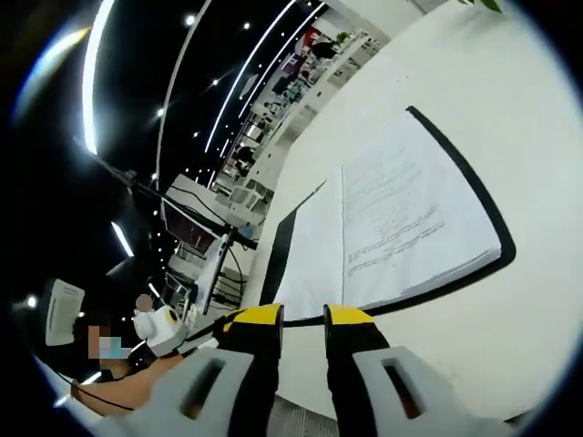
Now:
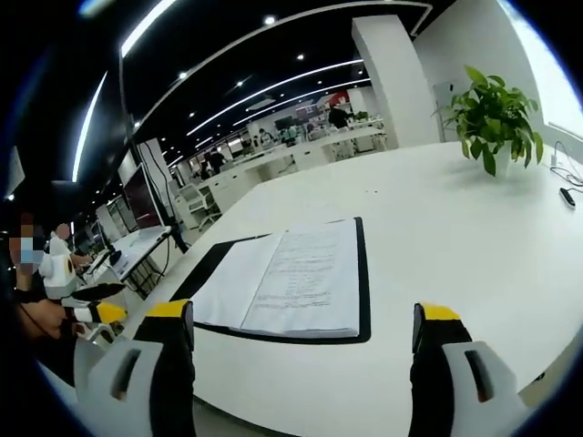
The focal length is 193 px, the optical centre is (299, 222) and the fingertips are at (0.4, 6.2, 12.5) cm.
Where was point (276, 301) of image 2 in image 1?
[372, 254]
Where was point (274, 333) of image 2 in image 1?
[389, 300]
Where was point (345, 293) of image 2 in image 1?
[455, 198]
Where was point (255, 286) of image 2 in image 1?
[339, 245]
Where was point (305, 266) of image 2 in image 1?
[383, 191]
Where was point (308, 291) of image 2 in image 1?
[406, 220]
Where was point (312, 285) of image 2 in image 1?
[406, 209]
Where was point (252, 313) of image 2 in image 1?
[350, 283]
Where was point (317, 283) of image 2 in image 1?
[411, 204]
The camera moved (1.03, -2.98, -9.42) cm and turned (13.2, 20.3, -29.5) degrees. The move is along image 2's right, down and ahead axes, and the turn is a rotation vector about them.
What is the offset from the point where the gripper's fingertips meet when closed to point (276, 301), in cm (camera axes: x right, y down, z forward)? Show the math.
In image 1: (372, 254)
Lens distortion: too large to triangulate
Depth ≈ 30.1 cm
Right of the camera ≈ -3.8 cm
Down from the camera ≈ 13.2 cm
From the fingertips = (right, down, depth) - fingertips = (-3.8, 13.2, 30.1) - (0.4, 6.2, 12.5) = (-4.2, 7.0, 17.6) cm
If I closed now, would that point be between the fingertips? no
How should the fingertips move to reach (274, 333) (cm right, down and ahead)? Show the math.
In image 1: (389, 300)
Lens distortion: too large to triangulate
Depth ≈ 24.6 cm
Right of the camera ≈ -3.6 cm
Down from the camera ≈ 16.2 cm
From the fingertips = (right, down, depth) - fingertips = (-3.6, 16.2, 24.6) - (0.4, 6.2, 12.5) = (-4.0, 10.0, 12.1) cm
If I closed now, would that point be between the fingertips? no
